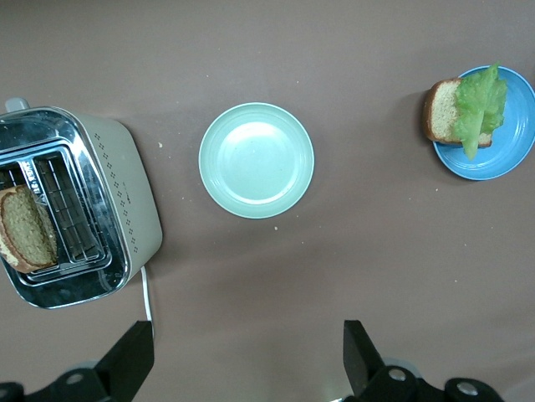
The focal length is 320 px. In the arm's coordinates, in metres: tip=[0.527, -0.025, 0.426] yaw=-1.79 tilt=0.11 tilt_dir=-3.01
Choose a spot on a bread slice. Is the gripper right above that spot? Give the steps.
Bread slice: pixel (28, 244)
Going straight down, the gripper lands at: (255, 194)
Error right in the image ≈ -0.273 m
Error up in the image ≈ -0.023 m
Image right, in the arm's axes = (cos(yaw), sin(yaw)) = (cos(-1.79), sin(-1.79)) = (-0.217, -0.976)
Image up, in the arm's axes = (-sin(yaw), cos(yaw)) = (0.976, -0.217)
Move = error right × image right + error up × image up = -0.273 × (-0.217, -0.976) + (-0.023) × (0.976, -0.217) = (0.037, 0.271) m
Target = tip + move = (0.527, -0.025) + (0.037, 0.271) = (0.564, 0.246) m
Distance to move = √(0.037² + 0.271²) = 0.274 m
Lined up (within 0.02 m)? 0.274 ≥ 0.02, so no
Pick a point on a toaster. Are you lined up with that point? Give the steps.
Toaster: pixel (78, 161)
Going straight down, the gripper lands at: (255, 194)
Error right in the image ≈ -0.211 m
Error up in the image ≈ 0.074 m
Image right, in the arm's axes = (cos(yaw), sin(yaw)) = (cos(-1.79), sin(-1.79)) = (-0.217, -0.976)
Image up, in the arm's axes = (-sin(yaw), cos(yaw)) = (0.976, -0.217)
Move = error right × image right + error up × image up = -0.211 × (-0.217, -0.976) + 0.074 × (0.976, -0.217) = (0.118, 0.190) m
Target = tip + move = (0.527, -0.025) + (0.118, 0.190) = (0.645, 0.165) m
Distance to move = √(0.118² + 0.190²) = 0.224 m
Lined up (within 0.02 m)? 0.224 ≥ 0.02, so no
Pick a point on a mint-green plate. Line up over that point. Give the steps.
Mint-green plate: pixel (257, 152)
Going straight down, the gripper lands at: (255, 194)
Error right in the image ≈ 0.005 m
Error up in the image ≈ 0.073 m
Image right, in the arm's axes = (cos(yaw), sin(yaw)) = (cos(-1.79), sin(-1.79)) = (-0.217, -0.976)
Image up, in the arm's axes = (-sin(yaw), cos(yaw)) = (0.976, -0.217)
Move = error right × image right + error up × image up = 0.005 × (-0.217, -0.976) + 0.073 × (0.976, -0.217) = (0.070, -0.021) m
Target = tip + move = (0.527, -0.025) + (0.070, -0.021) = (0.597, -0.046) m
Distance to move = √(0.070² + (-0.021)²) = 0.073 m
Lined up before moving (within 0.02 m)? 0.073 ≥ 0.02, so no
